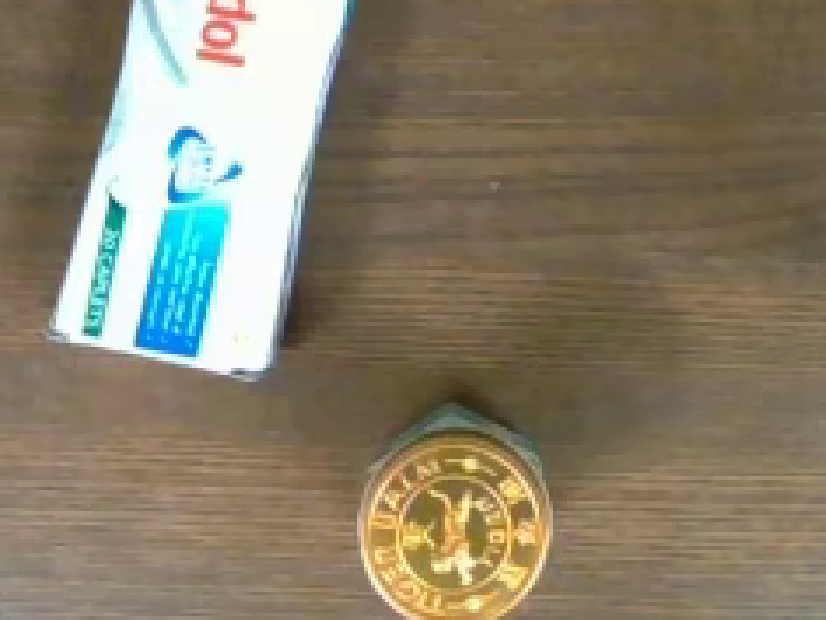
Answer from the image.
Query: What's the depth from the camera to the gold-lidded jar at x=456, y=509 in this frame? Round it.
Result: 0.23 metres, roughly.
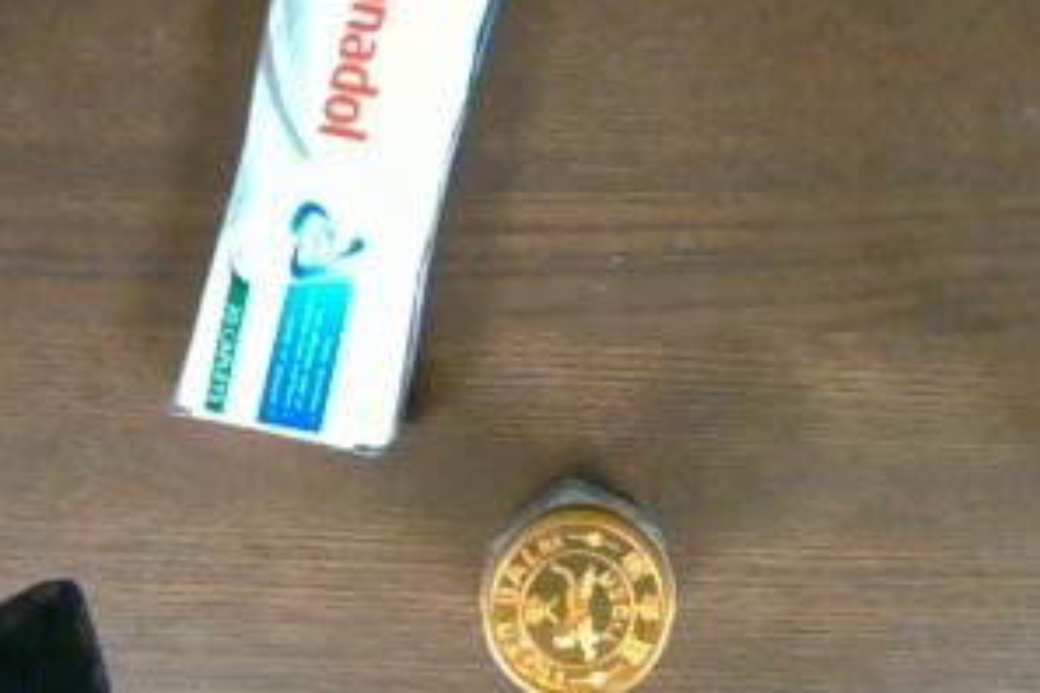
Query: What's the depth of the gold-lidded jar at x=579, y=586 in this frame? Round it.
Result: 0.23 metres, roughly.
